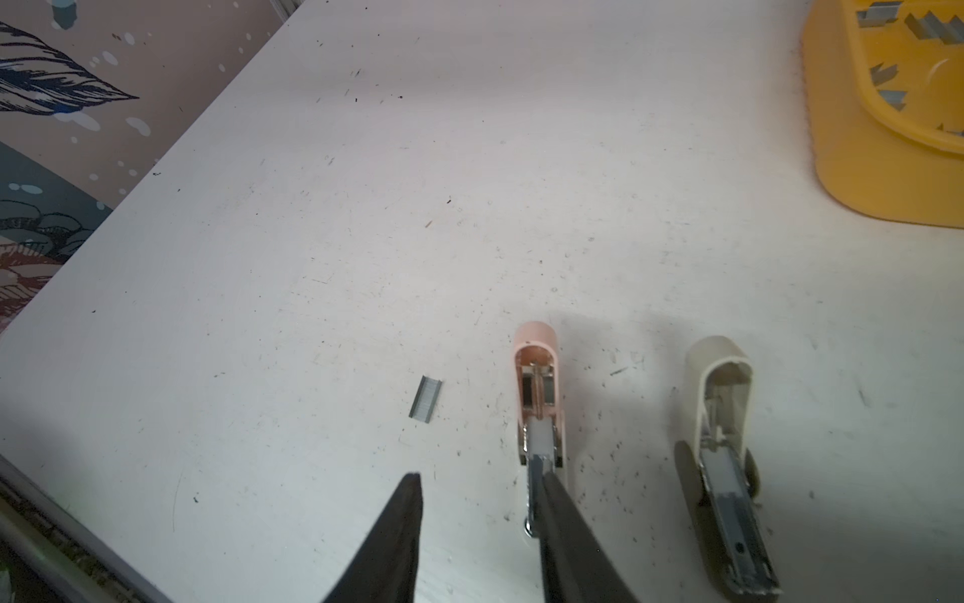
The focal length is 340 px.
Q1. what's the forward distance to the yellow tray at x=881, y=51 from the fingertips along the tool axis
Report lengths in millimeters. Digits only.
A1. 260

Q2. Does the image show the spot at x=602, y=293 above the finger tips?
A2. yes

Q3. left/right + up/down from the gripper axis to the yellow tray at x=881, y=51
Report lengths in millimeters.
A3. right 327; up 130

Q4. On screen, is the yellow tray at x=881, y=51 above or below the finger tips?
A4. above

